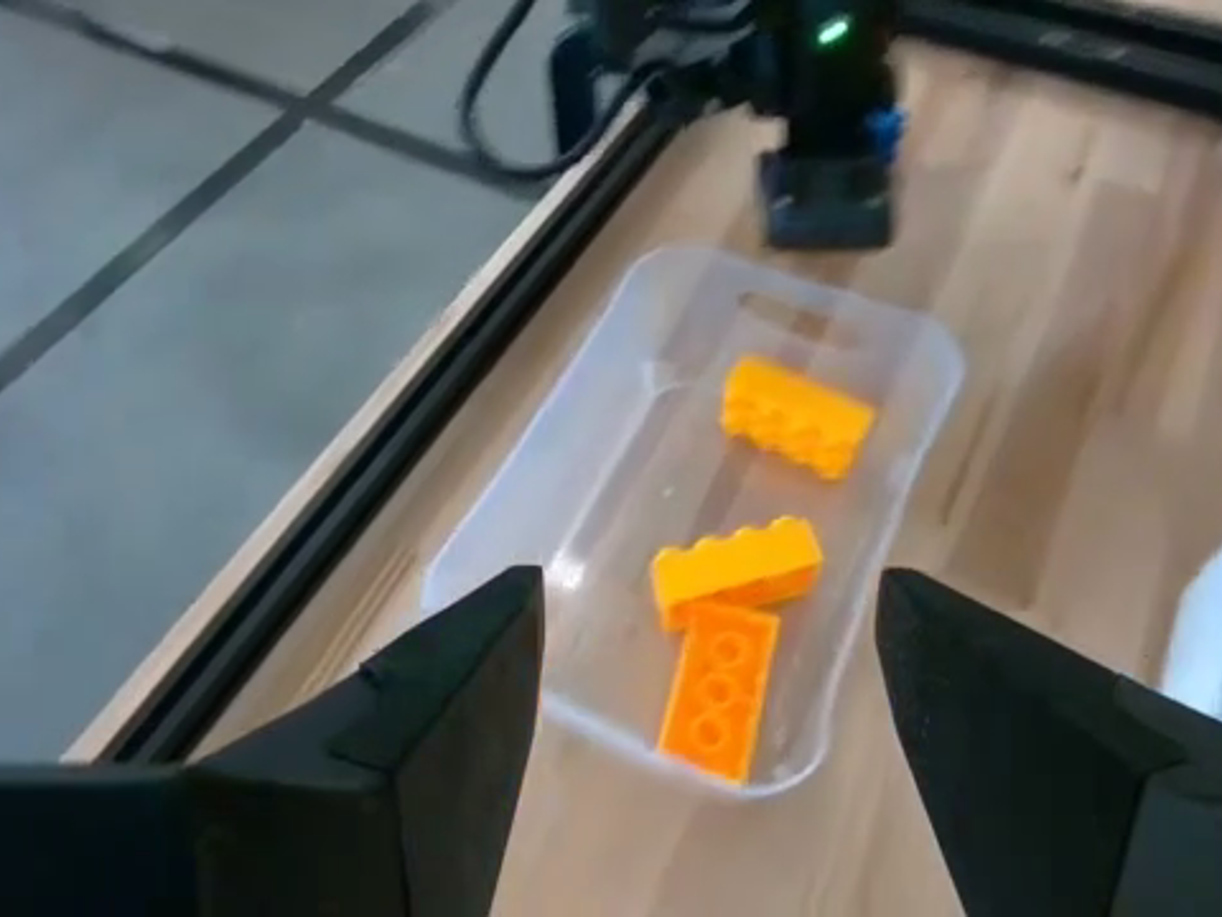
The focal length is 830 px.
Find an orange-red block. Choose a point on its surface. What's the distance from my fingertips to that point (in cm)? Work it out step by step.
Where the fingertips would meet: pixel (726, 610), depth ≈ 11.0 cm
Orange-red block: pixel (721, 683), depth ≈ 31.2 cm
Forward = object depth - fingertip depth = 31.2 - 11.0 = 20.2 cm
Right of the fingertips ≈ 1.7 cm
Down from the fingertips ≈ 6.3 cm
Straight-line distance = √(forward² + right² + down²) = √(20.2² + 1.7² + 6.3²) = 21.2 cm
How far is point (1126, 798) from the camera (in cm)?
6.3
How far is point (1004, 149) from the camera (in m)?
0.500
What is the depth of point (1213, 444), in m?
0.387
